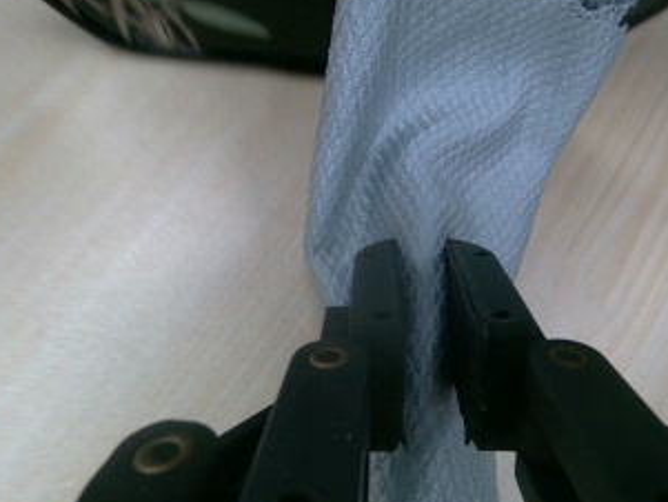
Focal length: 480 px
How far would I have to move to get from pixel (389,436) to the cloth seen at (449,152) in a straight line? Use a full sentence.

Between pixel (389,436) and the cloth seen at (449,152), the distance is 56 millimetres.

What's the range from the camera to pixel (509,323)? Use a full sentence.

The range from the camera to pixel (509,323) is 72 millimetres.

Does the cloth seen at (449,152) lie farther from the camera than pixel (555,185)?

nope

